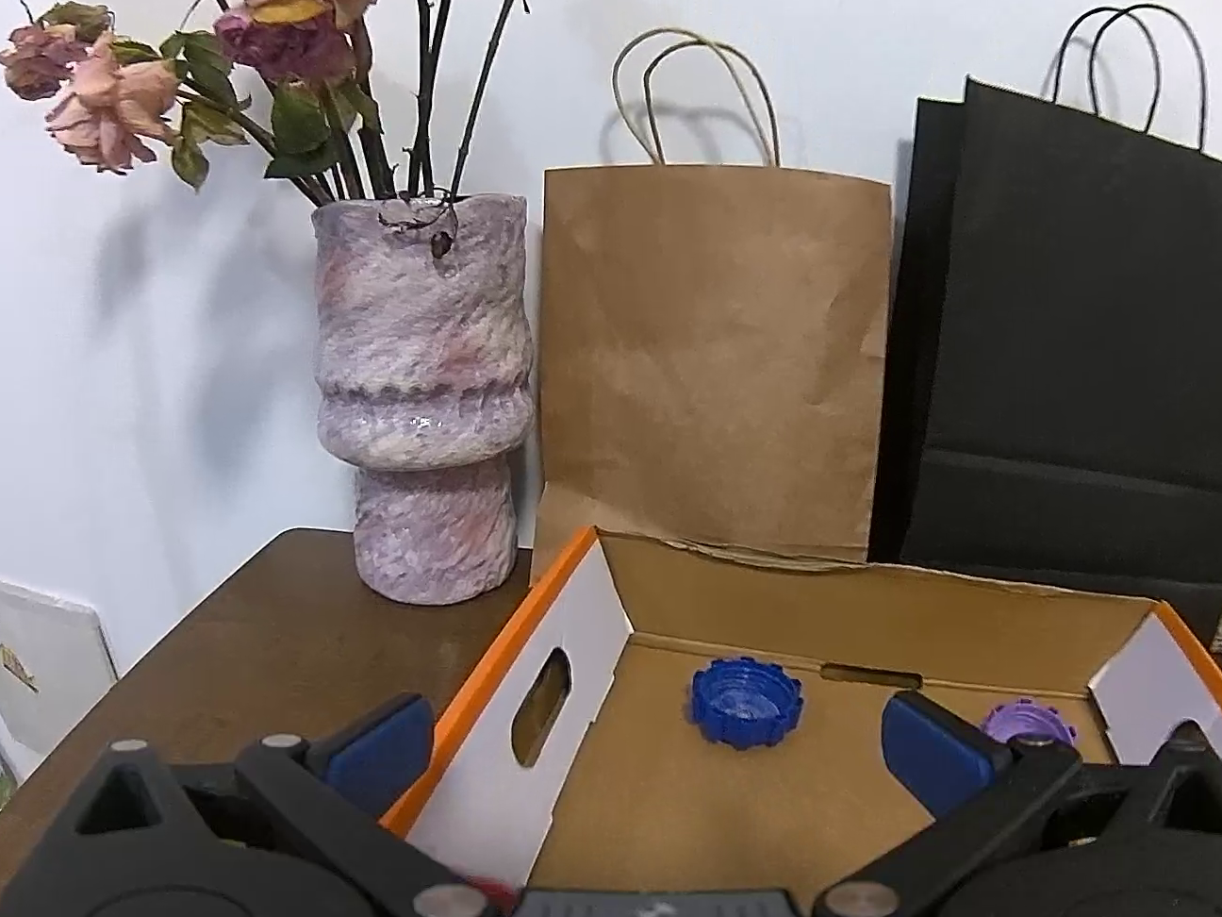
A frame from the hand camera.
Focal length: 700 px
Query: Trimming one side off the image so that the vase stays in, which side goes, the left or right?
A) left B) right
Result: B
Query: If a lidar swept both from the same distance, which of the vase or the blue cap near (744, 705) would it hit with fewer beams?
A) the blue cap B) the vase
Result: A
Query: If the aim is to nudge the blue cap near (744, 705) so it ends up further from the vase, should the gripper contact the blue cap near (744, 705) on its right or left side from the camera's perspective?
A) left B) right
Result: A
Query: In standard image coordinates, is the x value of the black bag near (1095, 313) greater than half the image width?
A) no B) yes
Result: B
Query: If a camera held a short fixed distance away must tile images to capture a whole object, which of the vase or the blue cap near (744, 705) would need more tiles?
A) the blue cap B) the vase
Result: B
